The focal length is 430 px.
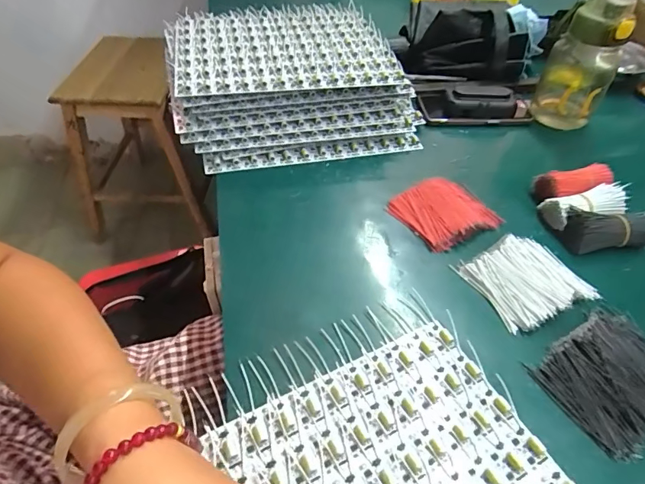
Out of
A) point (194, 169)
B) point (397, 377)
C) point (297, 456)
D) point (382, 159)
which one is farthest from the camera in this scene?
point (194, 169)

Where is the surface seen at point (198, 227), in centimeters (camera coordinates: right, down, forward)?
(-39.8, -4.8, 137.8)

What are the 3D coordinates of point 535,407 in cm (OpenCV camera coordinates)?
(17.5, 13.6, 34.8)

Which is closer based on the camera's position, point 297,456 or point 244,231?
point 297,456

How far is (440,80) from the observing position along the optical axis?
2.250 ft

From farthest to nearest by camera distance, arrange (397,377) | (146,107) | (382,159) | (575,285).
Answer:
(146,107) > (382,159) > (575,285) > (397,377)

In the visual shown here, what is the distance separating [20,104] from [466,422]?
5.771 feet

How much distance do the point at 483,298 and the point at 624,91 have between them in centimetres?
52.9

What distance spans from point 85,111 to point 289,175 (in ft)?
2.625

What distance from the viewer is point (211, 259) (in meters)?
0.489

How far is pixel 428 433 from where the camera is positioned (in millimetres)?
326

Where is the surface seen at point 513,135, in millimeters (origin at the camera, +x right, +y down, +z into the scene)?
(279, -156, 623)

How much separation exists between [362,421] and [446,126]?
0.448 metres

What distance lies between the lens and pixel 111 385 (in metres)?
0.225

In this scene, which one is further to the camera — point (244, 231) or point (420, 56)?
point (420, 56)

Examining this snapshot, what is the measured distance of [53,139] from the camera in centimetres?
158.9

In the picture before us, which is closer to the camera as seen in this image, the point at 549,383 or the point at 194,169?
the point at 549,383

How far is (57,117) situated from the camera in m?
1.548

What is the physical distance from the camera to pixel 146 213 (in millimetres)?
1414

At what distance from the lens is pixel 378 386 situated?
1.149 ft

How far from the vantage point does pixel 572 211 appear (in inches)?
18.26

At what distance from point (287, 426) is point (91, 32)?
4.818 ft

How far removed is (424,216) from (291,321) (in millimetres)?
196
